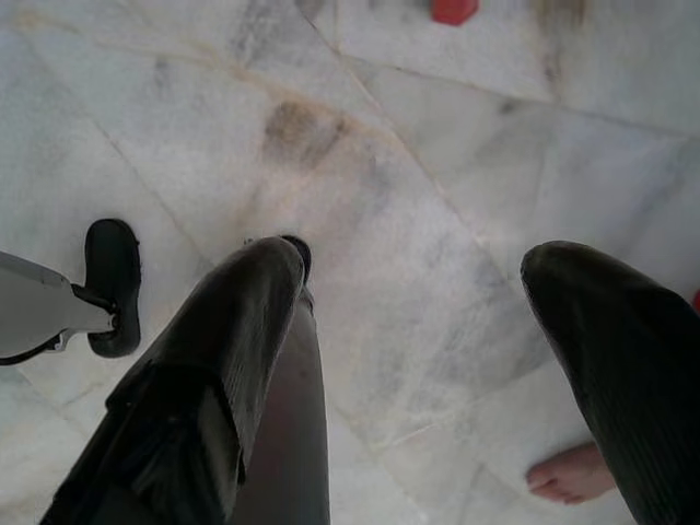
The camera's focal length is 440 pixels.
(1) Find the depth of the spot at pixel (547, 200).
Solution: 640 millimeters
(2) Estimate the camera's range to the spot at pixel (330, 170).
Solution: 626 millimeters
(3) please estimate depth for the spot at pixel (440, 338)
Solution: 665 millimeters
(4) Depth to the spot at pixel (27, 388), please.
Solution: 653 millimeters
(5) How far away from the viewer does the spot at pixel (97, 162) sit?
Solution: 613 millimeters
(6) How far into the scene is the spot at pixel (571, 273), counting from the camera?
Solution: 85 millimeters
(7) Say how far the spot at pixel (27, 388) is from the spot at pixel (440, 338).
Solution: 614 millimeters
